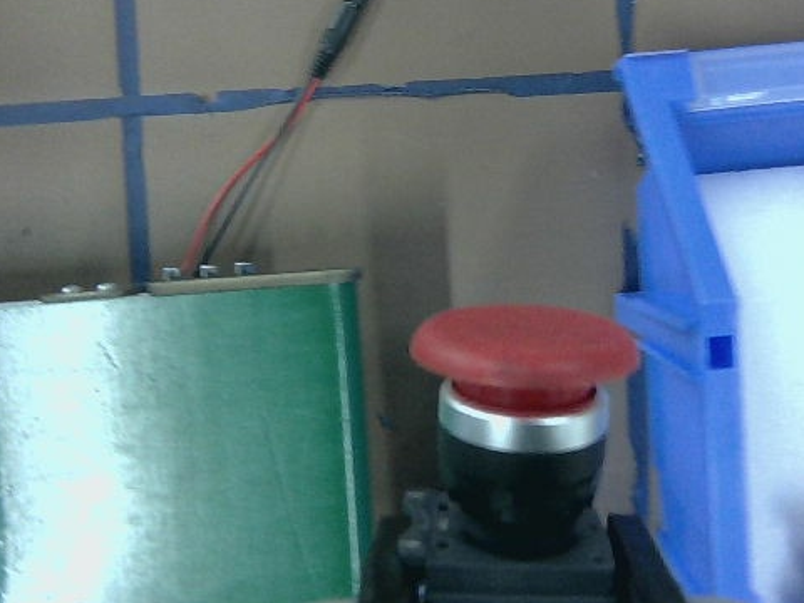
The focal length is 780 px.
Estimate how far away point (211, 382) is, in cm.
31.1
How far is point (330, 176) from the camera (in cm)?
37.4
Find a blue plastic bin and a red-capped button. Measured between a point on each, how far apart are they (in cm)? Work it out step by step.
Blue plastic bin: at (756, 131), depth ≈ 31.3 cm
Red-capped button: at (518, 359), depth ≈ 13.6 cm
Offset in the image plane ≈ 13.3 cm
Depth offset = 31.3 - 13.6 = 17.7 cm
Straight-line distance = √(offset in the image plane² + depth offset²) = √(13.3² + 17.7²) = 22.1 cm
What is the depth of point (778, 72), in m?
0.310
